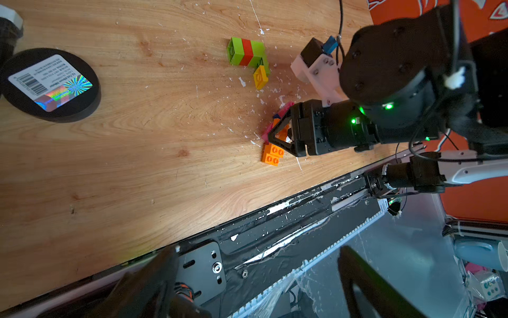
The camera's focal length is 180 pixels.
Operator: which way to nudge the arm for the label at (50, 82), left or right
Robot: Hmm, left.
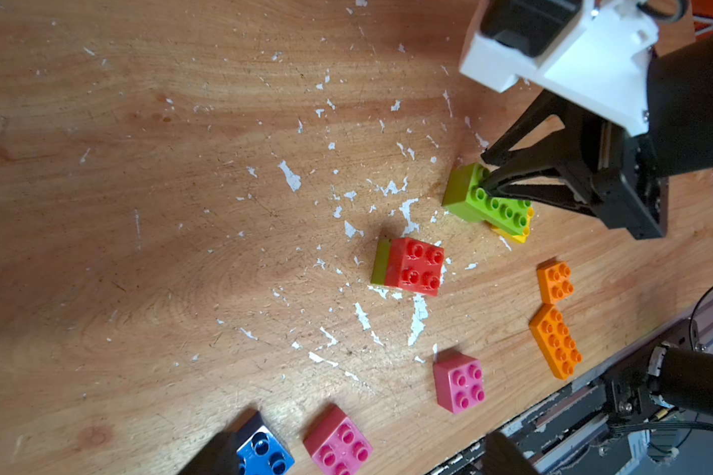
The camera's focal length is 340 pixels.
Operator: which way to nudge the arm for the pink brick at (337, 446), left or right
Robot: Hmm, left.
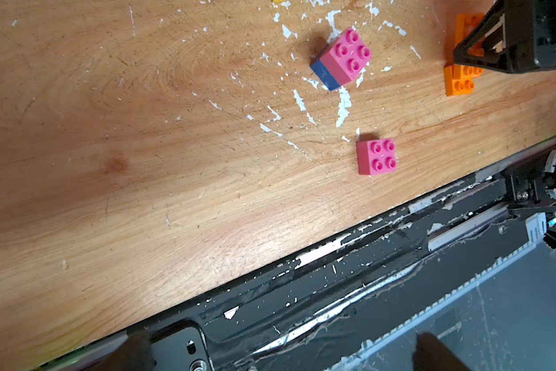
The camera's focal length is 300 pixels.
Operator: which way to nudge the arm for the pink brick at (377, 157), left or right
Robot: Hmm, right.
